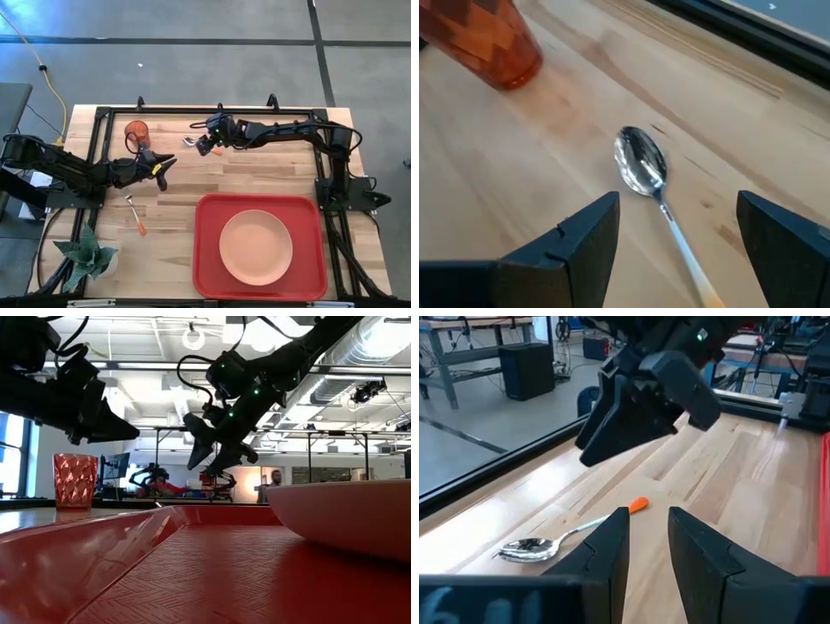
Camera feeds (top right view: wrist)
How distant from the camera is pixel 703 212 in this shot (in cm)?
18.2

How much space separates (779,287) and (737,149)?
0.440ft

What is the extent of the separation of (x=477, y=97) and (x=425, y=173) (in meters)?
0.087

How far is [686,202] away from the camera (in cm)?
18.9

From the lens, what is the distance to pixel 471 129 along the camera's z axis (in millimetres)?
283

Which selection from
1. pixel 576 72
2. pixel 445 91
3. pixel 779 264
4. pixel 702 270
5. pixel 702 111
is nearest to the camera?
pixel 779 264

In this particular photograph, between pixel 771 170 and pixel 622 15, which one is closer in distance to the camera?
pixel 771 170

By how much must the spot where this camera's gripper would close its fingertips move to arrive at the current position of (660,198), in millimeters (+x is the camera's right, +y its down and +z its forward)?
(3, 12, 88)

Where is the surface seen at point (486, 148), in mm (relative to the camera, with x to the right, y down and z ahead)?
(-124, -5, 267)

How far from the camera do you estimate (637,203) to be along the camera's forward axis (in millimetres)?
200

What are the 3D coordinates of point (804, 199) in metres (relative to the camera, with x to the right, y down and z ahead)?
(0.115, 0.029, 0.165)

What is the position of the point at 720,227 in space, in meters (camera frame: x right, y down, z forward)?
(0.063, 0.048, 0.175)

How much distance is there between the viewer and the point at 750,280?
0.514ft

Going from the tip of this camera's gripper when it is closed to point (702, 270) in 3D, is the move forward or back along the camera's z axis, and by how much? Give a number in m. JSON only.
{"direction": "forward", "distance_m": 0.060}

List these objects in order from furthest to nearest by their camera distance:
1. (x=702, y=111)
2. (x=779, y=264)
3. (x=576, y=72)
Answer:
(x=576, y=72)
(x=702, y=111)
(x=779, y=264)

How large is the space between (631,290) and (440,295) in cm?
15.6

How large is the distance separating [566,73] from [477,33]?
3.03 inches

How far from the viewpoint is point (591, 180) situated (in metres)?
0.220

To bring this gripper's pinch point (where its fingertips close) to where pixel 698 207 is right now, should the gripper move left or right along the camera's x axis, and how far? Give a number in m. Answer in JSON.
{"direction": "right", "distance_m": 0.028}

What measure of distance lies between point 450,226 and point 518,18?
0.629 feet

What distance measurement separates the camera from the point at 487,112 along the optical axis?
0.942ft

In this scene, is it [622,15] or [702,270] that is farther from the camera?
[622,15]

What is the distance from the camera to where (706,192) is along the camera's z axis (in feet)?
0.614

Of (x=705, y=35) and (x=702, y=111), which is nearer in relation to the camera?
(x=702, y=111)

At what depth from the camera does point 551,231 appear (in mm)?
73

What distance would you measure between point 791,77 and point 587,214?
0.203 m

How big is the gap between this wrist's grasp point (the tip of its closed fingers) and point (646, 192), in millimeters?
89
